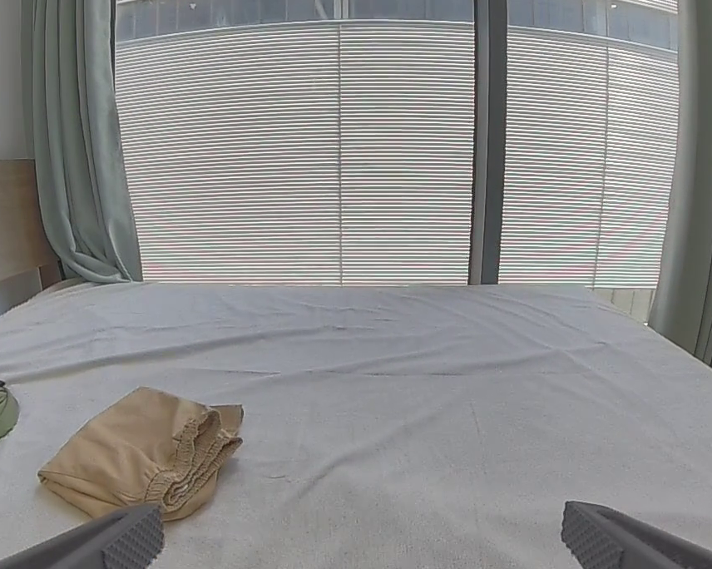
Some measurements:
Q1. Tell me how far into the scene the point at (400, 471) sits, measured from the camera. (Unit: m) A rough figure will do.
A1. Around 0.54 m.

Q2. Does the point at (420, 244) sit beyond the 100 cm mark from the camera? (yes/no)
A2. Yes.

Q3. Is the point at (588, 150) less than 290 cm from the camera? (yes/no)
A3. Yes.

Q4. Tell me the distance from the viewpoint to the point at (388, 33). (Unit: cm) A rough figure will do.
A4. Around 141 cm.

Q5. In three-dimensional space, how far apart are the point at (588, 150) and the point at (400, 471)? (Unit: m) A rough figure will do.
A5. Around 1.37 m.

